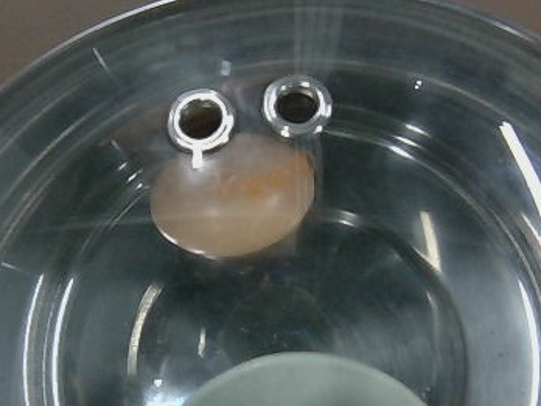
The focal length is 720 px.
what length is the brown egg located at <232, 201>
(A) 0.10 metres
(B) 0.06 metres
B
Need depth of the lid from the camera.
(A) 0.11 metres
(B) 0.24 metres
B
